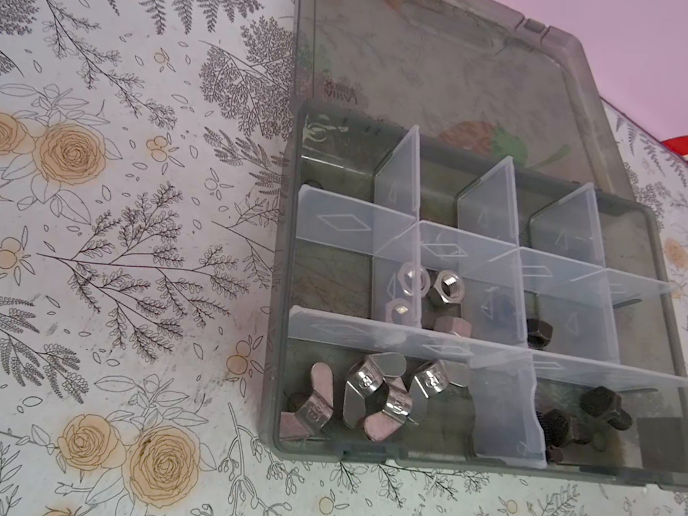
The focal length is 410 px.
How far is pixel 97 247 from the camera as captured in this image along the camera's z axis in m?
0.23

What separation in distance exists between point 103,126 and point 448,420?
11.22 inches

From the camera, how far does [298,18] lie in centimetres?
33.8

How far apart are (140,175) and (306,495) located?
20.9 cm

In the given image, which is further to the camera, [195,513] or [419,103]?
[419,103]

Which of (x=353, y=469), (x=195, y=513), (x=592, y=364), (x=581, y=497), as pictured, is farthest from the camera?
(x=581, y=497)

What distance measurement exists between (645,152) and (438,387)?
37.1 centimetres

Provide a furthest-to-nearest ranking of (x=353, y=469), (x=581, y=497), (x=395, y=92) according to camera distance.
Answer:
(x=395, y=92), (x=581, y=497), (x=353, y=469)

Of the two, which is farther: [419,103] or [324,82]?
[419,103]

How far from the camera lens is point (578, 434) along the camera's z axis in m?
0.30

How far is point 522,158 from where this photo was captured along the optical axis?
0.40 metres

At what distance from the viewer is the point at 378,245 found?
27.9 centimetres

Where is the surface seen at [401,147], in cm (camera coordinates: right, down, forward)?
(3.5, -6.7, 28.9)

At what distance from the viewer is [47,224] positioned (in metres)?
0.22

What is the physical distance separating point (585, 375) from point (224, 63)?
1.065 ft

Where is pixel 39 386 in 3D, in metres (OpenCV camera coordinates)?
(-0.158, 0.062, 0.191)

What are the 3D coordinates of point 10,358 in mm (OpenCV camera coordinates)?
(-173, 48, 191)

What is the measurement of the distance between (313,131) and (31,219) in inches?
7.00

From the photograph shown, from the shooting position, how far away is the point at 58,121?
0.24 m

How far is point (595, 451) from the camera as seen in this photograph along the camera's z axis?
316 mm

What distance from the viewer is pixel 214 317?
24.2cm

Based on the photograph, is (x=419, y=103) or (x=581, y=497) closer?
(x=581, y=497)

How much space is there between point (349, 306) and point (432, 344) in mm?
60
